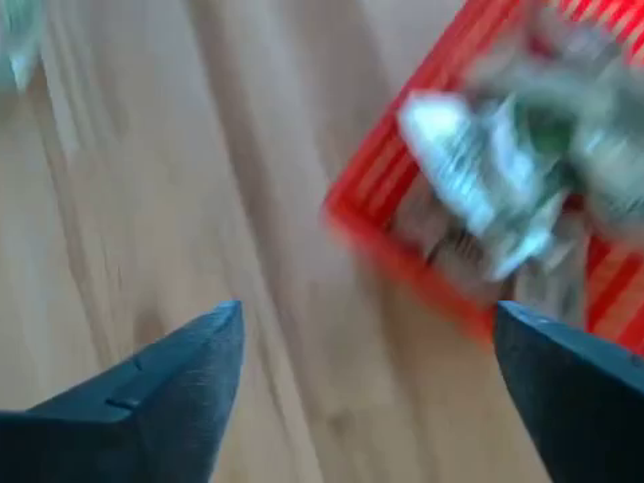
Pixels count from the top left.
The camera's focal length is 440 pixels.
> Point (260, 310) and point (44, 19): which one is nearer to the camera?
Point (260, 310).
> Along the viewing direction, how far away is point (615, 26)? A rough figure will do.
18 centimetres.
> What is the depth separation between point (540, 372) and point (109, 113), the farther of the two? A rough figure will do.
15 centimetres.
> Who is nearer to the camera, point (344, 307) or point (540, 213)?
Point (540, 213).
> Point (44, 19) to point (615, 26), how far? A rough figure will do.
29 centimetres.
